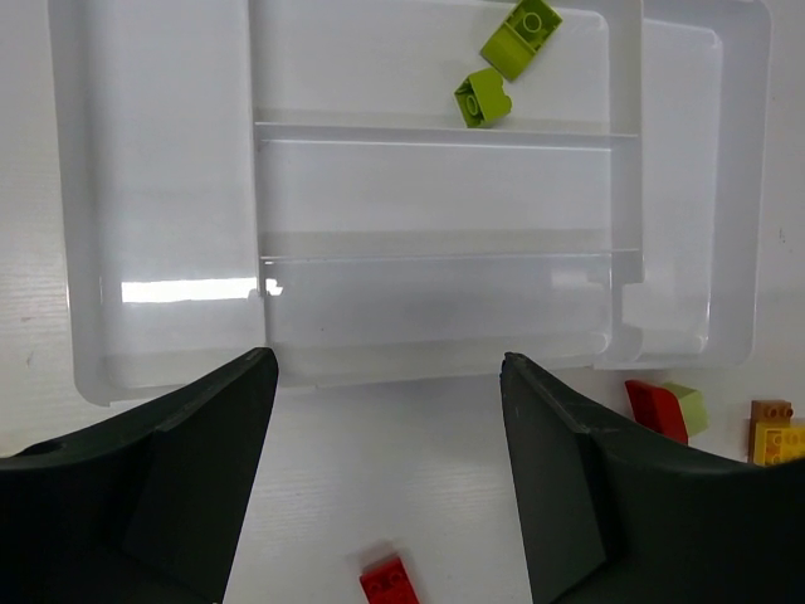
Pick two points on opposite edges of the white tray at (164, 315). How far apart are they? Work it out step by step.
Actual span ≈ 46.8 cm
Edges: (64, 201), (759, 201)
Span in pixels = 759 − 64 = 695 px
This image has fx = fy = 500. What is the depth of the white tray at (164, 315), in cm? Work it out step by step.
Distance = focal length × actual span ÷ span in pixels = 500 × 46.8 ÷ 695 = 33.7 cm
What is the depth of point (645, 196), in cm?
38.6
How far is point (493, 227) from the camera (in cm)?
35.9
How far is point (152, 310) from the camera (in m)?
0.317
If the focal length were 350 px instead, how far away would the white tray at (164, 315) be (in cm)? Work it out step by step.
Distance = focal length × actual span ÷ span in pixels = 350 × 46.8 ÷ 695 = 23.6 cm
